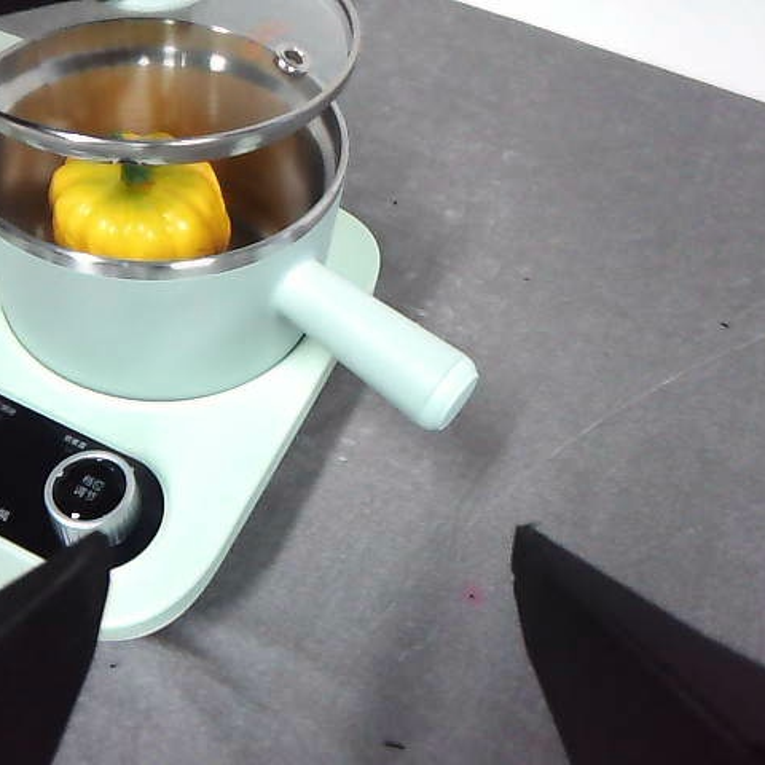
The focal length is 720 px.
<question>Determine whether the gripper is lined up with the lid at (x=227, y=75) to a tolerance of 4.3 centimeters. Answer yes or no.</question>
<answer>no</answer>
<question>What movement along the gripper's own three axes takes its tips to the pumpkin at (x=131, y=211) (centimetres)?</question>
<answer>left 7.8 centimeters; up 2.7 centimeters; forward 21.7 centimeters</answer>
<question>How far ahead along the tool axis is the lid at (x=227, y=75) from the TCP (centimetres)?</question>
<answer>26.1 centimeters</answer>
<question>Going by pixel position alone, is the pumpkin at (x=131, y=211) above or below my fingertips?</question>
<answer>above</answer>
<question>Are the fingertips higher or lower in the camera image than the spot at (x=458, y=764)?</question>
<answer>higher</answer>
